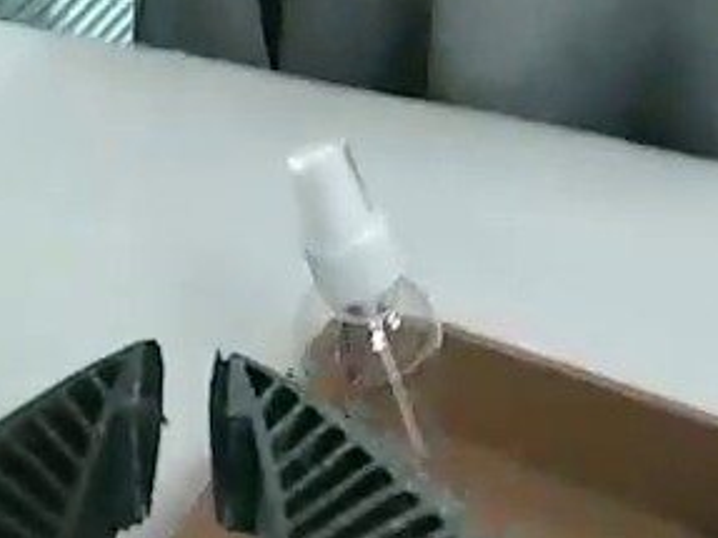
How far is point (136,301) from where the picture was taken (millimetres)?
453 millimetres.

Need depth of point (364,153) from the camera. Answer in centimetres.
51.2 centimetres.

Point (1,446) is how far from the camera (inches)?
4.3 inches.

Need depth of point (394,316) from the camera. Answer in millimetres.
303 millimetres.

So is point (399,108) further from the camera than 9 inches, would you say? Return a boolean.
True

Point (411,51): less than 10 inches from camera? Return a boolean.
False

